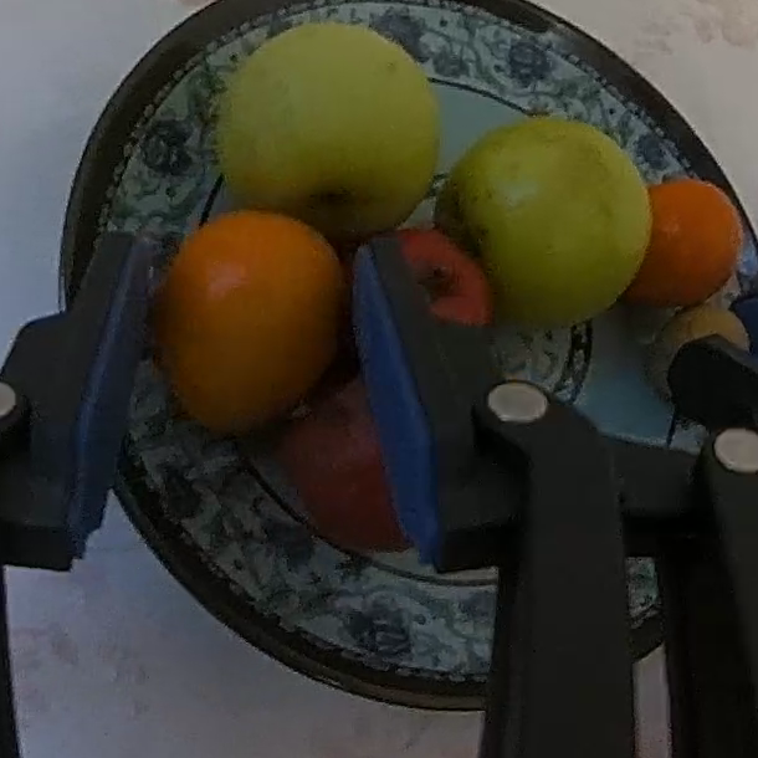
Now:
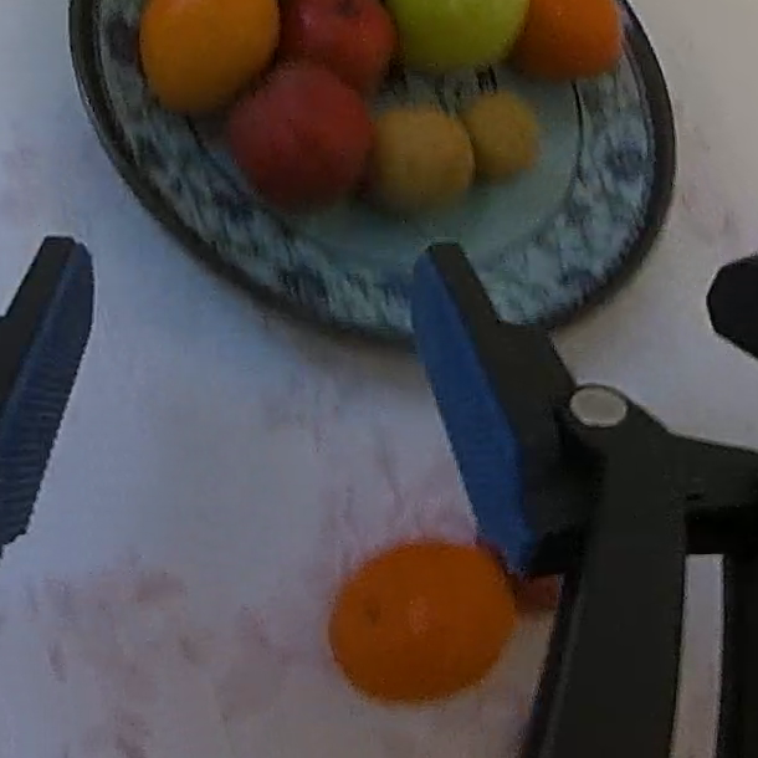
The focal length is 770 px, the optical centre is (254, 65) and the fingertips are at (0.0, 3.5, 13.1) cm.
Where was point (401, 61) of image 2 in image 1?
[498, 322]
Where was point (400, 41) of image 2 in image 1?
[499, 304]
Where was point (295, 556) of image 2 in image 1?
out of view
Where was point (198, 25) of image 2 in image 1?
[238, 322]
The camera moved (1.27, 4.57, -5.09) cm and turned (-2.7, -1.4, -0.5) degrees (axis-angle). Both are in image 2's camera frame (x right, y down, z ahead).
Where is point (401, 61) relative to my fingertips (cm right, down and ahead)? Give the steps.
In image 1: (498, 322)
Lens distortion: large, but it mostly cancels out here
Corrected for the turn = (498, 322) rotated by (2.7, 1.4, 0.5) degrees = (513, 286)
Parallax in y = 286 - 61 = 225 px
Pixels from centre = 286 - 65 = 221 px
Depth = (focal length · move down - pixels from centre · move ahead) / parallax = (770 · 4.57 - 221 · (-5.09)) / 225 = (3518.9 - (-1124.89)) / 225 = 4643.79 / 225 = 20.6 cm
Right of the camera = (x - centre x) · depth / focal length = (401 - 254) · 20.6 / 770 = 3.9 cm
Down from the camera = (y - centre y) · depth / focal length = (61 - 65) · 20.6 / 770 = -0.1 cm
From the fingertips = (right, down, depth) - fingertips = (3.9, -0.1, 20.6) - (0.0, 3.5, 13.1) = (3.9, -3.6, 7.5) cm
Between the fingers? no
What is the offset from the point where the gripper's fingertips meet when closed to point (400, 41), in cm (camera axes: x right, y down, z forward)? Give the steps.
In image 1: (499, 304)
Lens distortion: large, but it mostly cancels out here
Corrected for the turn = (499, 304) rotated by (2.7, 1.4, 0.5) degrees = (514, 269)
Parallax in y = 269 - 41 = 228 px
Pixels from centre = 269 - 65 = 204 px
Depth = (focal length · move down - pixels from centre · move ahead) / parallax = (770 · 4.57 - 204 · (-5.09)) / 228 = (3518.9 - (-1038.36)) / 228 = 4557.26 / 228 = 20.0 cm
Right of the camera = (x - centre x) · depth / focal length = (400 - 254) · 20.0 / 770 = 3.8 cm
Down from the camera = (y - centre y) · depth / focal length = (41 - 65) · 20.0 / 770 = -0.6 cm
From the fingertips = (right, down, depth) - fingertips = (3.8, -0.6, 20.0) - (0.0, 3.5, 13.1) = (3.8, -4.1, 6.9) cm
Between the fingers? no
